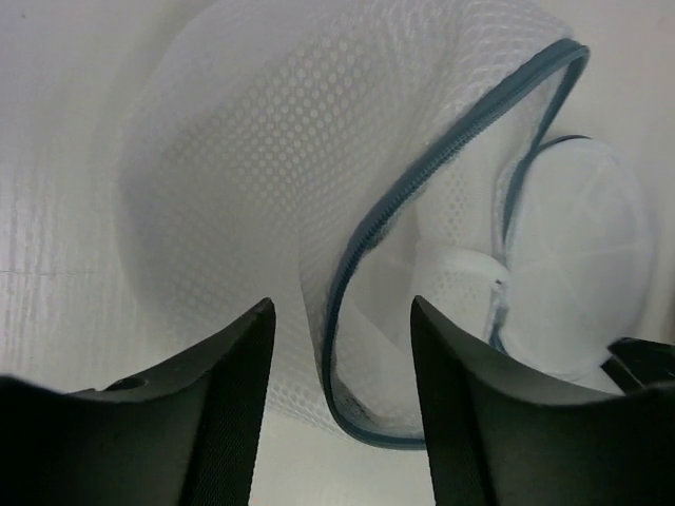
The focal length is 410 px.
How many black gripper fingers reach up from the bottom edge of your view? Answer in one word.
Two
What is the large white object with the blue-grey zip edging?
A mesh bag
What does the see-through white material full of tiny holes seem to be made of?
Fabric mesh
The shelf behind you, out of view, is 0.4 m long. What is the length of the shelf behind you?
0.4 m
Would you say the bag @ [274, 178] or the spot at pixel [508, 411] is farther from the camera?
The bag @ [274, 178]
